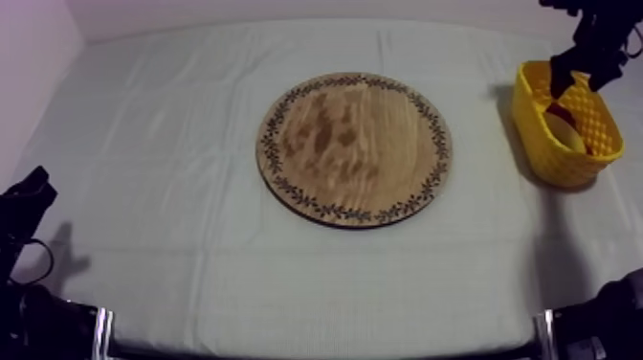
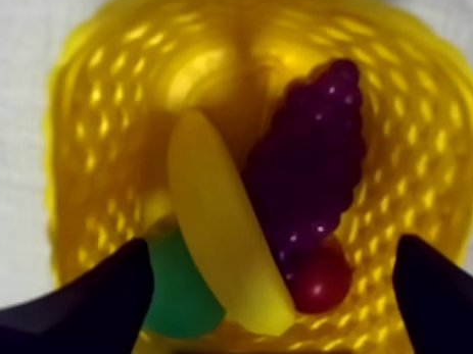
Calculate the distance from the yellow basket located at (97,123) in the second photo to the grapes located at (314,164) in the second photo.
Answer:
Approximately 10.8 centimeters
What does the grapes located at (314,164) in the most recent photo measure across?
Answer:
Approximately 5.5 centimeters
